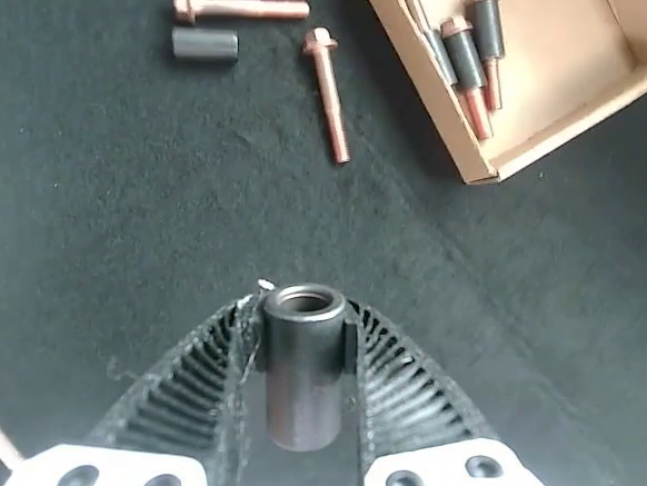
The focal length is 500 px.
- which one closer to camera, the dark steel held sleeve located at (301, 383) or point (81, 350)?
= dark steel held sleeve located at (301, 383)
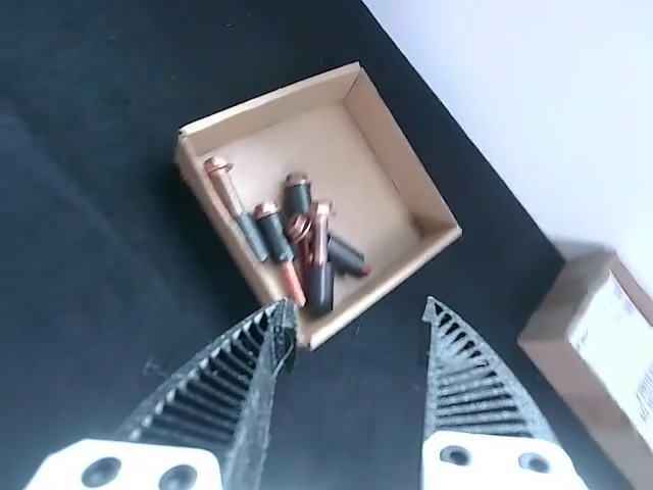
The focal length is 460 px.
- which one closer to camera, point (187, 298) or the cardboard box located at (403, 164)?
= point (187, 298)
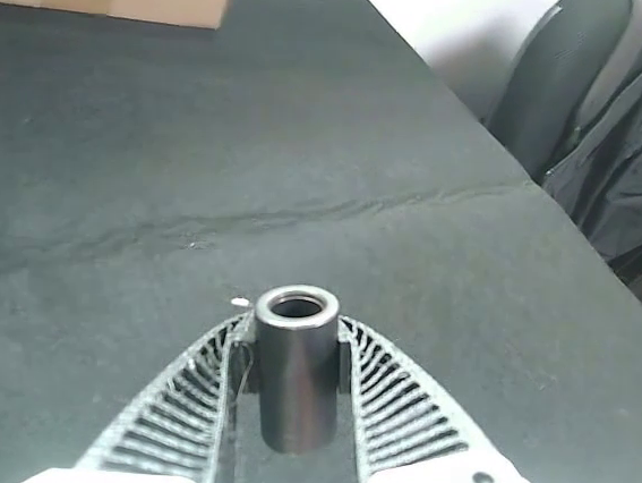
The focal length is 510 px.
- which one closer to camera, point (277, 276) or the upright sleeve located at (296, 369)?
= upright sleeve located at (296, 369)
